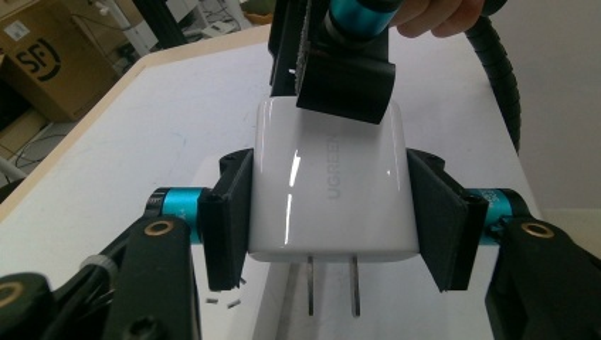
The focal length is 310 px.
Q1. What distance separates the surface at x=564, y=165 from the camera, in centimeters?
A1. Approx. 83.1cm

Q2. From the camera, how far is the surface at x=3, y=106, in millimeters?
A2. Approx. 1964mm

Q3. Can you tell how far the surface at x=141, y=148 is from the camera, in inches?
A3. Approx. 14.3in

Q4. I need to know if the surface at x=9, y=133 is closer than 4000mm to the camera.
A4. Yes

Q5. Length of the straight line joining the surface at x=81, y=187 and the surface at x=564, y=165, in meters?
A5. Approx. 1.082m

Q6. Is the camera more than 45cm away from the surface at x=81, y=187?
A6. No

